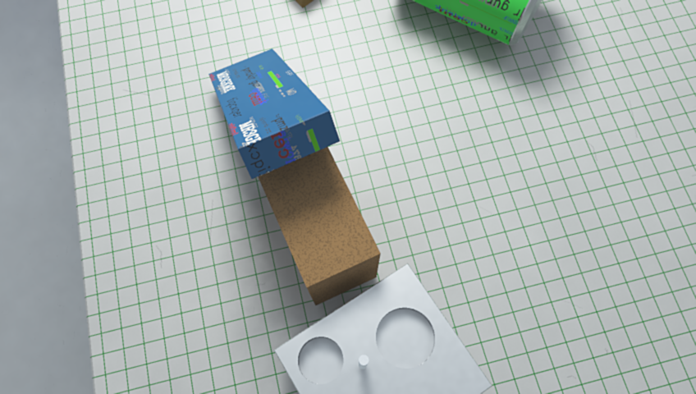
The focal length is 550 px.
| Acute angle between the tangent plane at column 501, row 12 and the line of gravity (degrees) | 21 deg |
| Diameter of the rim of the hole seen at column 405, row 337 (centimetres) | 3.5 cm |
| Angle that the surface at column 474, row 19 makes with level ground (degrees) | 85 deg |
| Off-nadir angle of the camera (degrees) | 19 deg |
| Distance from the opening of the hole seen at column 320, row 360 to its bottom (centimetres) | 0.8 cm |
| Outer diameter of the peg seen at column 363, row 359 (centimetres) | 0.5 cm |
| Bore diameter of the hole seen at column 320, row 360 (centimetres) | 2.6 cm |
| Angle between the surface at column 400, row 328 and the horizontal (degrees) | 0 deg |
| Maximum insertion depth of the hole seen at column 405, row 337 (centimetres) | 0.6 cm |
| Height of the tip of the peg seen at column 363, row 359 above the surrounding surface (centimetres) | 5.5 cm |
